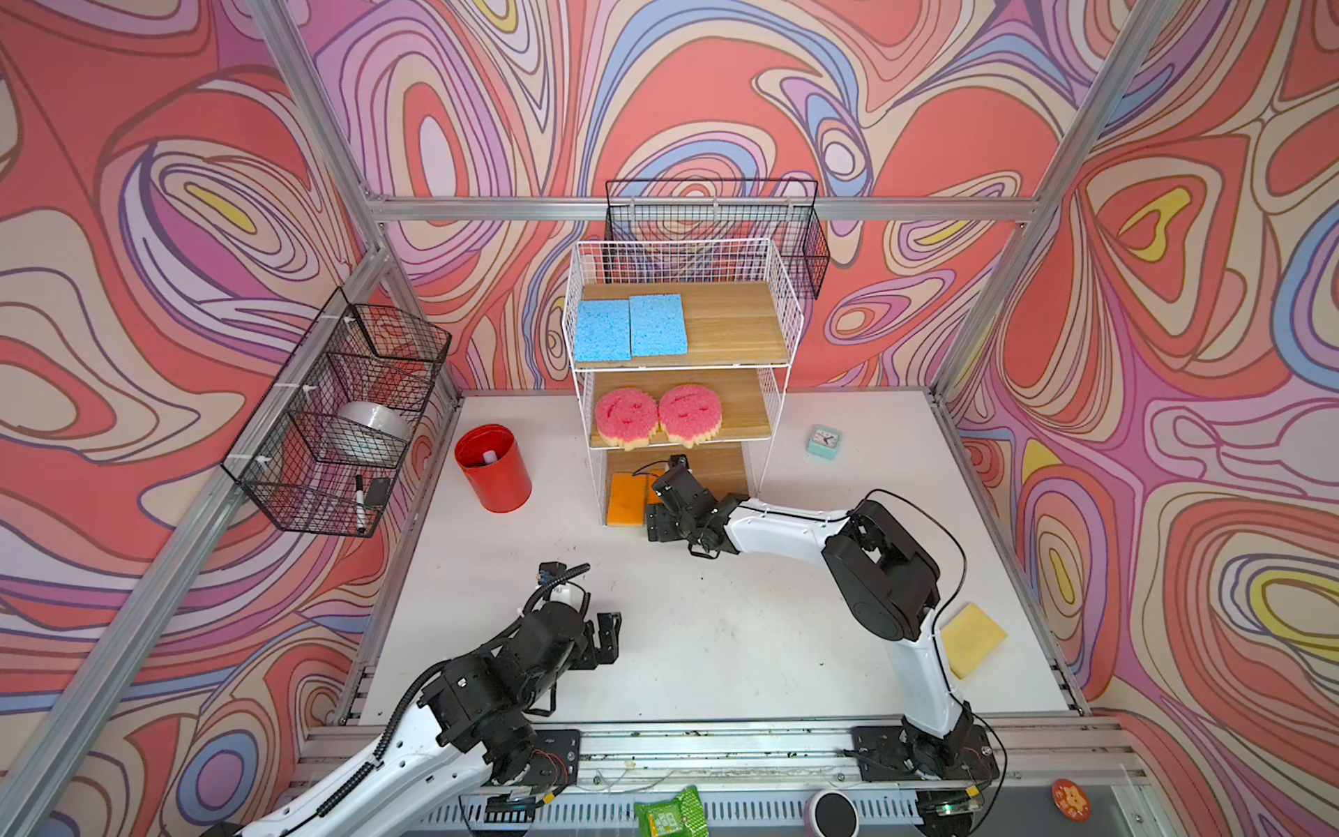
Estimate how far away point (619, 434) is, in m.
0.783
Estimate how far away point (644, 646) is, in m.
0.867
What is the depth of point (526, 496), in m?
1.037
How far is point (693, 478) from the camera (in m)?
0.775
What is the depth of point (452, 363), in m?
1.209
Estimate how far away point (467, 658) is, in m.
0.563
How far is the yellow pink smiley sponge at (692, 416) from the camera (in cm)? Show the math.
True size ≈ 10.3 cm
Opposite edges: (659, 416), (724, 416)
Size in the image = 724 - 659 = 65 px
Focal length ≈ 510 px
Depth = focal length · true size / size in the image = 510 · 10.3 / 65 = 80.8 cm
